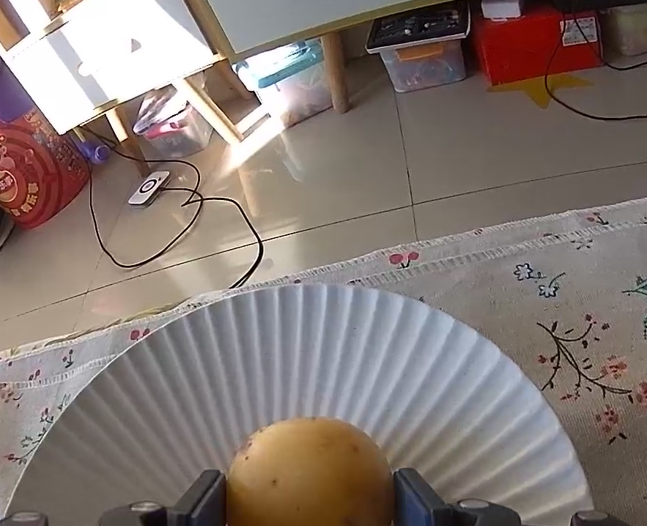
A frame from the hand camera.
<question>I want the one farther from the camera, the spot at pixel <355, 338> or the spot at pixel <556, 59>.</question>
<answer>the spot at pixel <556, 59></answer>
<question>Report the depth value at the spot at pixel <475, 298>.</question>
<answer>22.5 centimetres</answer>
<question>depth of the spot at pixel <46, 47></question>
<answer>86.6 centimetres</answer>
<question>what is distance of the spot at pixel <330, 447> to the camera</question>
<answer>12.5 centimetres</answer>
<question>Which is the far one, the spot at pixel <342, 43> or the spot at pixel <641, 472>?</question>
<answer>the spot at pixel <342, 43></answer>
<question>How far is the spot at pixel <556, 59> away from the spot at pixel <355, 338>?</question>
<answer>89.1 centimetres</answer>
